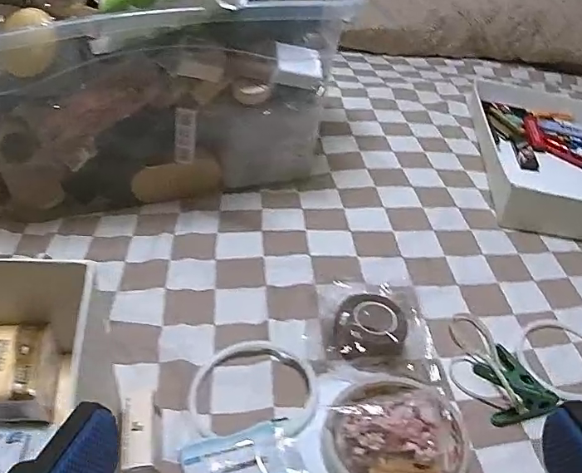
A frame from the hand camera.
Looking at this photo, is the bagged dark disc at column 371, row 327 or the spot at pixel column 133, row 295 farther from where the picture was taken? The spot at pixel column 133, row 295
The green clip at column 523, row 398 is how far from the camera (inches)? Roughly 11.6 inches
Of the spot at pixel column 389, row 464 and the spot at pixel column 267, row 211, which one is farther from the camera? The spot at pixel column 267, row 211
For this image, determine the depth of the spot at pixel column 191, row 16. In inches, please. Roughly 14.5 inches
